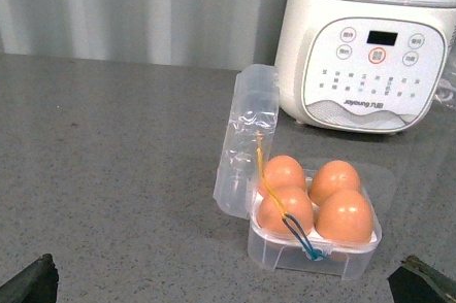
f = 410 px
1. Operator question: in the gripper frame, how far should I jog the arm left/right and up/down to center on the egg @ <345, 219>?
4.3 in right and 4.2 in down
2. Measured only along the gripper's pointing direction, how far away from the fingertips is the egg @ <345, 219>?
6.9 in
